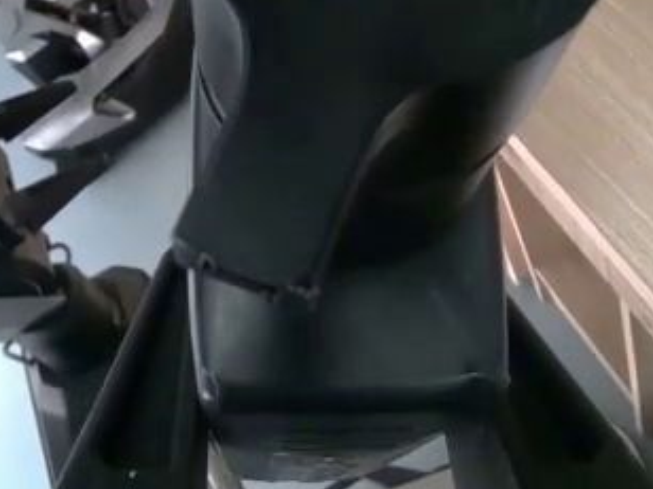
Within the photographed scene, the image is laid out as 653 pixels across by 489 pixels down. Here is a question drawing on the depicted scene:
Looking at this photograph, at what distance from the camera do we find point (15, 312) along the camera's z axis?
536 millimetres

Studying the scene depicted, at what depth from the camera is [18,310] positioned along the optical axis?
1.760 feet

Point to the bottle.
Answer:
[384, 166]

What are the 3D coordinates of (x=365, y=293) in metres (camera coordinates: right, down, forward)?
(0.004, 0.006, 0.081)

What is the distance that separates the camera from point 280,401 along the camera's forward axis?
0.078m

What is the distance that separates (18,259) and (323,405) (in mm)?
503

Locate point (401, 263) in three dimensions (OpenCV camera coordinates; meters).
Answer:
(0.008, 0.002, 0.081)

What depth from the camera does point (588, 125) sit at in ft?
1.910

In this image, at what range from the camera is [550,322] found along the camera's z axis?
3.961 feet

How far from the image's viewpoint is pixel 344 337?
0.263 feet

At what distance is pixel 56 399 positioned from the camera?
61.6 centimetres

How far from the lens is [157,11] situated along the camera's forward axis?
2.007 meters
